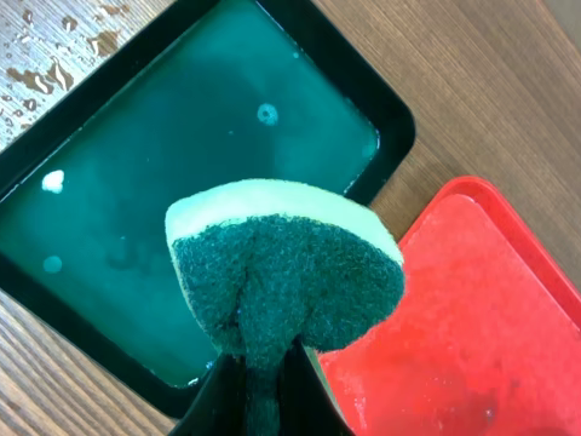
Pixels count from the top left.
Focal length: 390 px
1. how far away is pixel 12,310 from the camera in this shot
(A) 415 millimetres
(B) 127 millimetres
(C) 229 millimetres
(C) 229 millimetres
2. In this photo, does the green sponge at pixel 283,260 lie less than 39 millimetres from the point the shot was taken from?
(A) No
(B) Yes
(A) No
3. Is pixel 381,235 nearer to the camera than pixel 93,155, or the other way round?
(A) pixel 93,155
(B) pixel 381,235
(B) pixel 381,235
